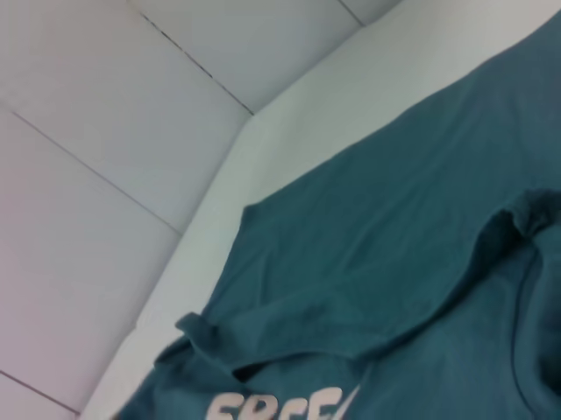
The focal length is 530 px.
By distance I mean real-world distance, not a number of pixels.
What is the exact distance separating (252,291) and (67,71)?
0.681 m

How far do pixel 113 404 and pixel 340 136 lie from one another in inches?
19.98

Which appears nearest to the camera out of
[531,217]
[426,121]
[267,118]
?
[531,217]

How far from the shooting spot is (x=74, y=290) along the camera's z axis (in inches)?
36.74

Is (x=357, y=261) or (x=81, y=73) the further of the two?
(x=81, y=73)

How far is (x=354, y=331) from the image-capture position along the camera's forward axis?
0.444m

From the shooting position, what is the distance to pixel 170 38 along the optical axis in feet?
3.984

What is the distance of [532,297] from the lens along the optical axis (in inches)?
11.84

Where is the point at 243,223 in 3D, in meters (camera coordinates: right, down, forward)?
(-0.068, 0.018, 0.844)

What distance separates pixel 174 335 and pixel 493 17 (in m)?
0.586

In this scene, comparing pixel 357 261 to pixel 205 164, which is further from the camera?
pixel 205 164

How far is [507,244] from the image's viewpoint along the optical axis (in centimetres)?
35.7

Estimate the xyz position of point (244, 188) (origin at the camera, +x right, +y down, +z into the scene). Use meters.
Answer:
(-0.076, -0.044, 0.969)

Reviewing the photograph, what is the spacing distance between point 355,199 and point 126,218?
0.589m

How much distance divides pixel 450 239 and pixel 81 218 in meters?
0.755

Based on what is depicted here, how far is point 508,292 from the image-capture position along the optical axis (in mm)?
342

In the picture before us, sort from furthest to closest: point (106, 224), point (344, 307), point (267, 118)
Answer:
point (267, 118) > point (106, 224) > point (344, 307)

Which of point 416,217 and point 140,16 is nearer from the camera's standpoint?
point 416,217

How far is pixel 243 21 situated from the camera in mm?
1113

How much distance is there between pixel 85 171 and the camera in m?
1.021

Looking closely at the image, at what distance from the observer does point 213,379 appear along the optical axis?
57.5 cm

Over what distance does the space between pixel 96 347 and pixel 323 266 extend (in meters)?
0.545

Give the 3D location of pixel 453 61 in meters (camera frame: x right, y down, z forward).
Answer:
(0.199, -0.179, 0.635)
